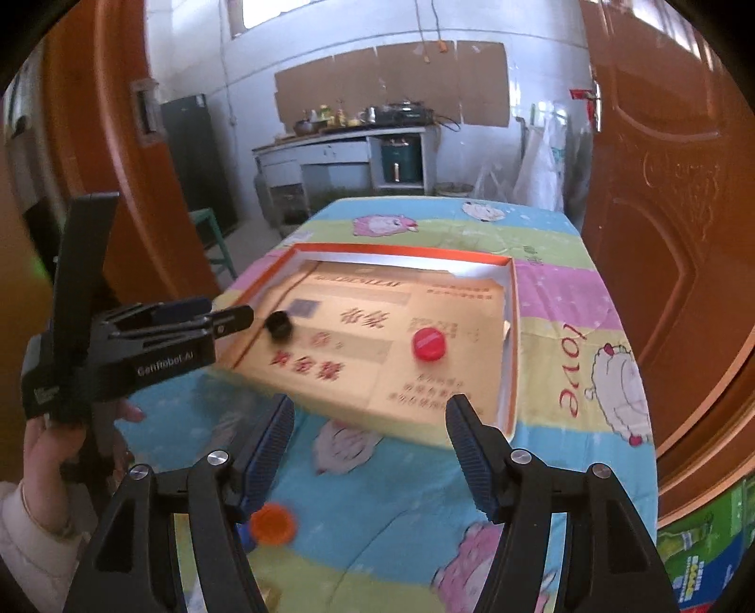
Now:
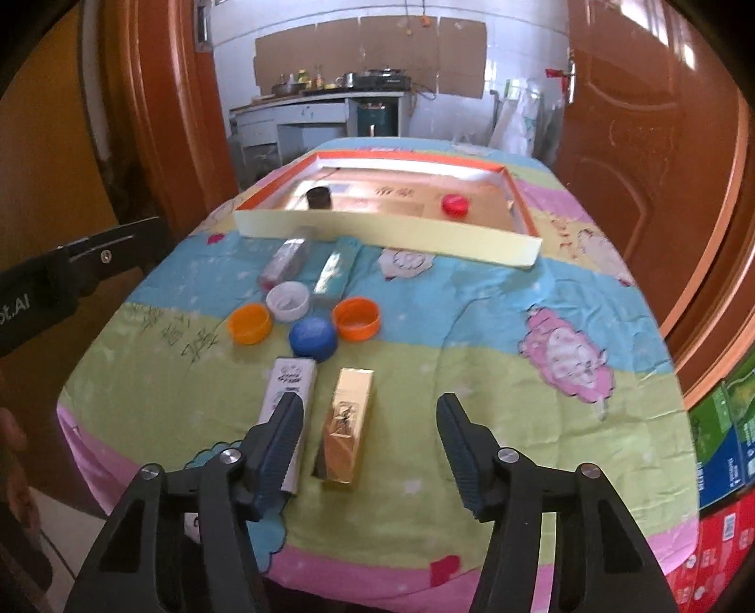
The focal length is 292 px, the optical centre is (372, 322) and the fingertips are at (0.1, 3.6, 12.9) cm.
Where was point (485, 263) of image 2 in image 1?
[440, 451]
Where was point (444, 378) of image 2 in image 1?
[341, 599]
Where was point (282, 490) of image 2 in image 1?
out of view
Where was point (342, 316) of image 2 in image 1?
[259, 522]
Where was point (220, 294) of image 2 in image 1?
[177, 450]
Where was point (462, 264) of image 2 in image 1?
[409, 455]
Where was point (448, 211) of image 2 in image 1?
[419, 357]
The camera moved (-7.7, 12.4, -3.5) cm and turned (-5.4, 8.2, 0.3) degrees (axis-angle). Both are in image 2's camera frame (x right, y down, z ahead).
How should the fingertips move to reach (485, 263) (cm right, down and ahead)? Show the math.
Match in image 1: (440, 451)
Lens distortion: too large to triangulate
Depth by eye ~ 23.5 cm
Right of the camera ~ 9.8 cm
Down from the camera ~ -5.1 cm
From the fingertips = (right, down, depth) - fingertips = (9.8, -5.1, 23.5) - (0.1, 3.6, 12.9) = (9.7, -8.7, 10.6) cm
Between the fingers? no
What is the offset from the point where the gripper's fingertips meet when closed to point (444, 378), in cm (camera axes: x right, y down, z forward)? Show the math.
Match in image 1: (341, 599)
Lens distortion: too large to triangulate
Depth by eye ~ 16.2 cm
Right of the camera ~ 4.2 cm
Down from the camera ~ 3.2 cm
From the fingertips = (right, down, depth) - fingertips = (4.2, 3.2, 16.2) - (0.1, 3.6, 12.9) = (4.1, -0.4, 3.3) cm
Between the fingers? no
